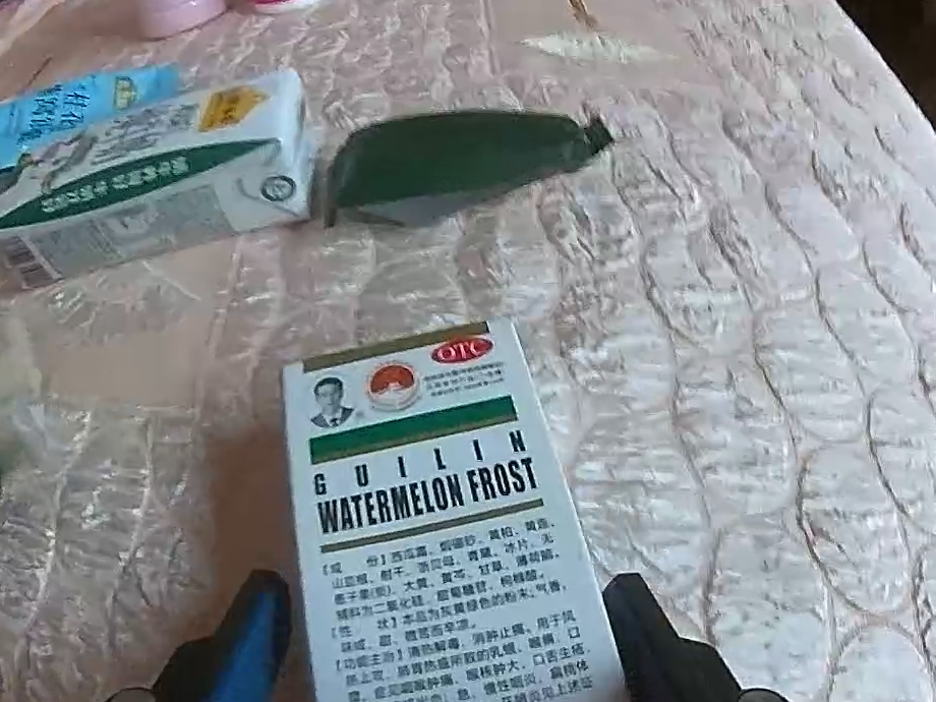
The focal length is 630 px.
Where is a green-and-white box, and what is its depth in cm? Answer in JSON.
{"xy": [466, 668], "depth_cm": 9.2}
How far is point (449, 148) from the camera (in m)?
0.181
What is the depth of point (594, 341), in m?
0.159
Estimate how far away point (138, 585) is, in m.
0.134
